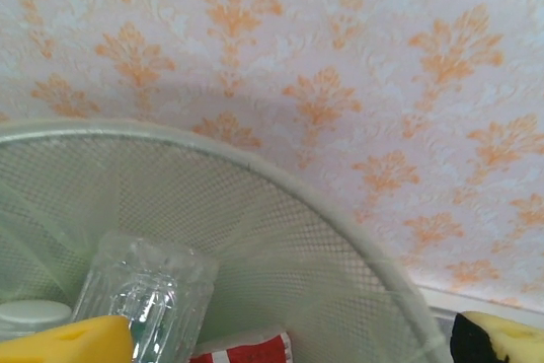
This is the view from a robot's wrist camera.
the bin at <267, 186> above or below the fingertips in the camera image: above
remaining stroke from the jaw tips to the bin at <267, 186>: 8.9 centimeters
